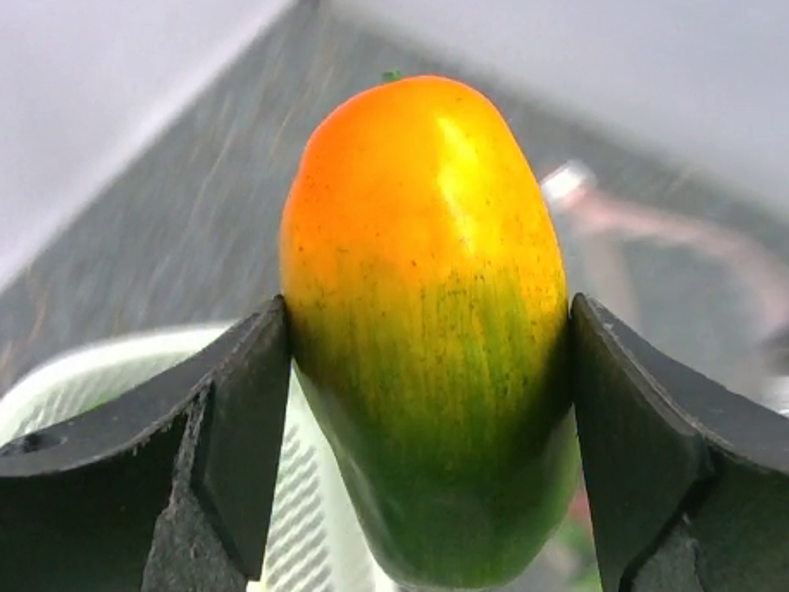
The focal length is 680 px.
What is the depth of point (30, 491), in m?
0.05
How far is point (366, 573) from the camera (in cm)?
42.0
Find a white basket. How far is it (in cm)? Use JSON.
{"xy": [324, 591], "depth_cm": 46.2}
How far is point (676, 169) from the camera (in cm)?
70.1
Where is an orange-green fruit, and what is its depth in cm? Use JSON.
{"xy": [424, 289], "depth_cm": 12.3}
